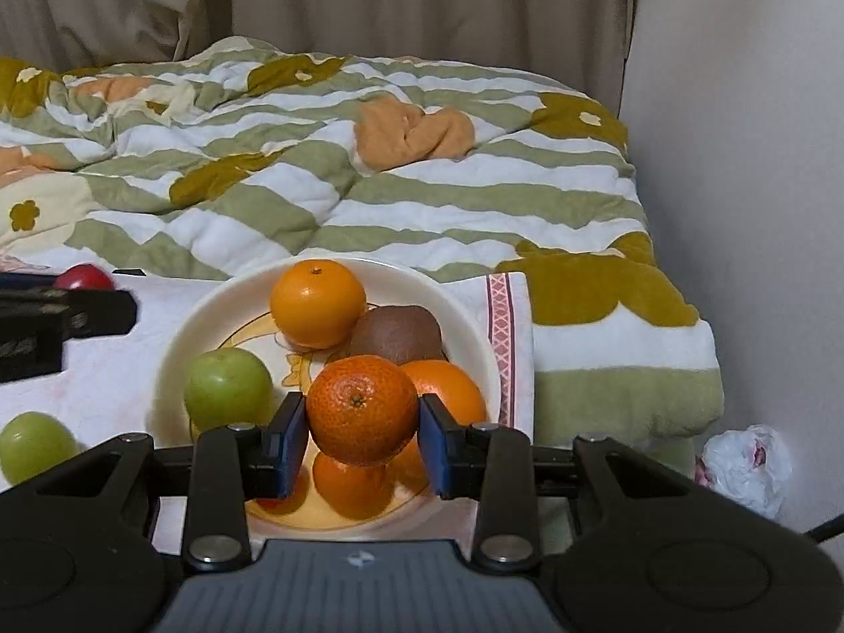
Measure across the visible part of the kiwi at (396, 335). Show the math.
Actual span ≈ 5.2 cm
Edge pixels: (351, 335), (440, 335)
Span in the image = 440 - 351 = 89 px
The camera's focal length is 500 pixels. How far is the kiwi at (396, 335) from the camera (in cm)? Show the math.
Distance = focal length × actual span / span in the image = 500 × 5.2 / 89 = 29.2 cm
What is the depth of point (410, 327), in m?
0.277
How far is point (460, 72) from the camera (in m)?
1.078
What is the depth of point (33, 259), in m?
0.687
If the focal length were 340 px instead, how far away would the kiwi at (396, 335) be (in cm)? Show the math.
Distance = focal length × actual span / span in the image = 340 × 5.2 / 89 = 19.9 cm
